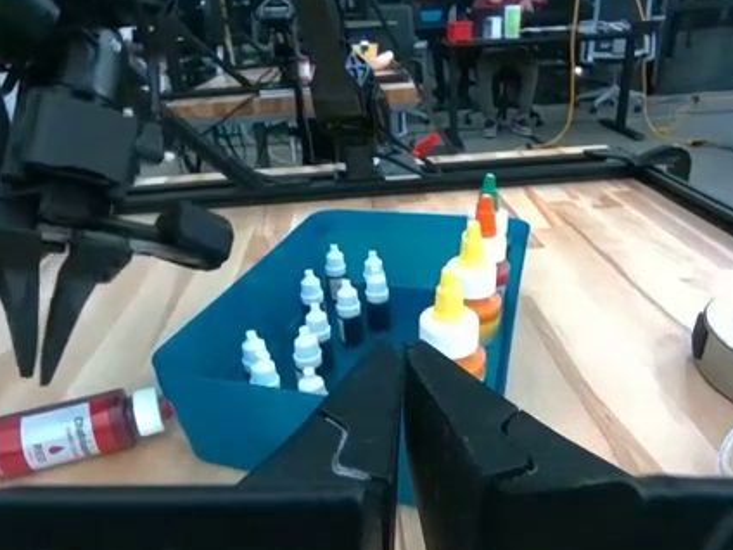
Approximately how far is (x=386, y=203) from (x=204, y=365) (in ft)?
1.333

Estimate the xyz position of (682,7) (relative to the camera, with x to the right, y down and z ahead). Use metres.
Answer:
(2.101, -1.780, 3.766)

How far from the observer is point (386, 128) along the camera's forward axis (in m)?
0.744

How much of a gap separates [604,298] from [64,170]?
0.398 meters

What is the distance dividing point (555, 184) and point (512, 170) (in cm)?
5.9

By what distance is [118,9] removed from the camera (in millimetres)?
314

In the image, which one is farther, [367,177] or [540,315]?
[367,177]

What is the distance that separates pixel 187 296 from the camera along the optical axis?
19.85 inches

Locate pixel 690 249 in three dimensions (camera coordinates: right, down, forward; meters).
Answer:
(0.306, -0.024, 0.536)

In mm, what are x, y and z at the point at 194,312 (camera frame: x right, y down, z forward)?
(-148, 32, 480)

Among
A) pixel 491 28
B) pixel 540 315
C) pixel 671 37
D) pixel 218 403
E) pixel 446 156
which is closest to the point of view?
pixel 218 403

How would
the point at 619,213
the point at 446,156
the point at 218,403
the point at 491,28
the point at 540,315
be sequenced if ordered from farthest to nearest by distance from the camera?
the point at 491,28, the point at 446,156, the point at 619,213, the point at 540,315, the point at 218,403

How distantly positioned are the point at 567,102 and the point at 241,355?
3.788 m

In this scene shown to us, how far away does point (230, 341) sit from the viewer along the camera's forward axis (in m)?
0.363

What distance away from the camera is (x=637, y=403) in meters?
0.343

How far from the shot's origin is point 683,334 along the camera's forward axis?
1.333 feet

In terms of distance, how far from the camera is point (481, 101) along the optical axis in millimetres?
3445

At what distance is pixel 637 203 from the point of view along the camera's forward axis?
657mm

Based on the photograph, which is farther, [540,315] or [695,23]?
[695,23]

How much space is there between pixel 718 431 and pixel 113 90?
376 millimetres

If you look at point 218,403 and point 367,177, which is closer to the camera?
point 218,403

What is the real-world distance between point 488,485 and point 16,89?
12.51 inches

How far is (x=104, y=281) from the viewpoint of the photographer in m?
0.298
